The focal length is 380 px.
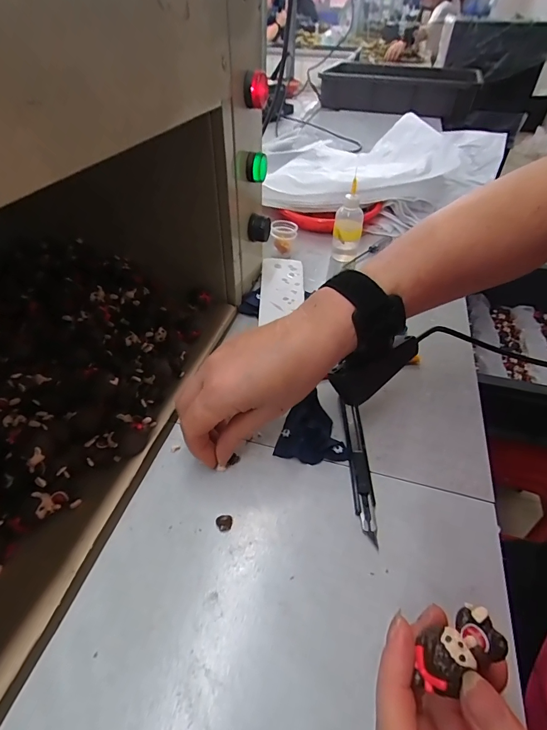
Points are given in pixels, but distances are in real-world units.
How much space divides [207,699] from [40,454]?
0.178 m

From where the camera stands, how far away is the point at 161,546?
26.0 centimetres

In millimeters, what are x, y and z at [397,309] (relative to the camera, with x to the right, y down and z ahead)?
(82, -37, 248)

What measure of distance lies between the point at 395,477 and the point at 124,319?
312 mm

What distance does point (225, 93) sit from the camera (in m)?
0.316

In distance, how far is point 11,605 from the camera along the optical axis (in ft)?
0.736

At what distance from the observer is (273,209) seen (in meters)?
0.620

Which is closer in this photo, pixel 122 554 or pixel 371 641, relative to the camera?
pixel 371 641

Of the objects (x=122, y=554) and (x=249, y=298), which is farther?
(x=249, y=298)

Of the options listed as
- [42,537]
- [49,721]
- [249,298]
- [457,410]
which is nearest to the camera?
[49,721]

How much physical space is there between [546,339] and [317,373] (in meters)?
0.739

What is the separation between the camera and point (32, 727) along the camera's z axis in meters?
0.194

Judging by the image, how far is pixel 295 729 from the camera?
0.637 feet

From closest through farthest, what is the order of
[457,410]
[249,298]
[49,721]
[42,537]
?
[49,721], [42,537], [457,410], [249,298]

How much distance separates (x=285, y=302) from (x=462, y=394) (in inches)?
8.78

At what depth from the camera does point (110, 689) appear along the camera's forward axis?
0.205 meters

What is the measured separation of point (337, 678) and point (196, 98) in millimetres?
385

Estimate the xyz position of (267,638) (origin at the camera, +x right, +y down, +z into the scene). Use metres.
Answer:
(-0.004, 0.161, 0.221)

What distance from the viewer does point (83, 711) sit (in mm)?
198

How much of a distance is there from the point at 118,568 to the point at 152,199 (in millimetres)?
311

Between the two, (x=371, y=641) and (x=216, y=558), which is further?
(x=216, y=558)

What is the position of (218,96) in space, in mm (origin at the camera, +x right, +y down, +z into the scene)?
(-44, -217, 304)

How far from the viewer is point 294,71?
1630 millimetres
